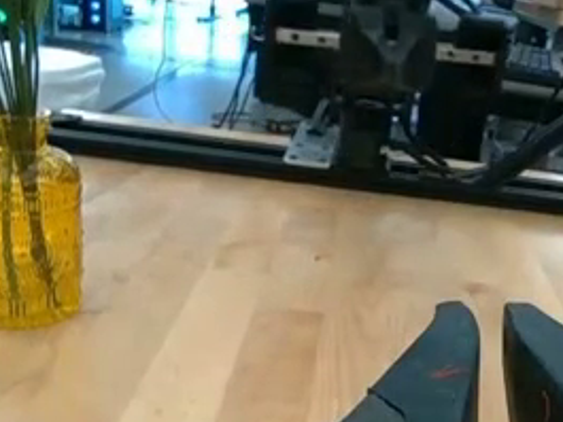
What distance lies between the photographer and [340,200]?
0.725 meters

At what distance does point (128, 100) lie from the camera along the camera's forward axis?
4230 millimetres

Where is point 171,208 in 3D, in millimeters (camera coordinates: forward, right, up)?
(667, -97, 2)

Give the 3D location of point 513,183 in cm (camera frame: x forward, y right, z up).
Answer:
(77.4, 27.0, 3.3)

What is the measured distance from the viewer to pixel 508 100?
1.191 metres

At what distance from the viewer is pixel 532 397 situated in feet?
0.273

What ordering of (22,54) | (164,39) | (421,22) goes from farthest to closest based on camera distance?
(164,39) → (421,22) → (22,54)

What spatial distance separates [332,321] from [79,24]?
15.995 feet

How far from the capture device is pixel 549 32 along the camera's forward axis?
237.0cm

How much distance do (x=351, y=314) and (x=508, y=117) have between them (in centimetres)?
83.7

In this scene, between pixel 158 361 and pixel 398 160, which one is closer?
pixel 158 361

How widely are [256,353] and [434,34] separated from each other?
27.2cm

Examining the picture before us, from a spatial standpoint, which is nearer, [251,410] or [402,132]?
[251,410]

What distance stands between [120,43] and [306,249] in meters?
4.705

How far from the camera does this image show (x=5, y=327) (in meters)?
0.454

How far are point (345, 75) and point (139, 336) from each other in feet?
0.771

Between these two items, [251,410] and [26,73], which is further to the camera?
[26,73]

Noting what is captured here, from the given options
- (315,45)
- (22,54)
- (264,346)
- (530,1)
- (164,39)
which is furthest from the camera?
(164,39)

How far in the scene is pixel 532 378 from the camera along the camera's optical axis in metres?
0.083

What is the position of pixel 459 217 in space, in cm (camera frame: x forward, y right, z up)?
(70.4, 18.7, -0.6)

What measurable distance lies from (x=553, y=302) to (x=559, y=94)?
74.4 centimetres

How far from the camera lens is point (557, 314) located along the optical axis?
51.0cm

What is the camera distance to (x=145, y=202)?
67.3 centimetres
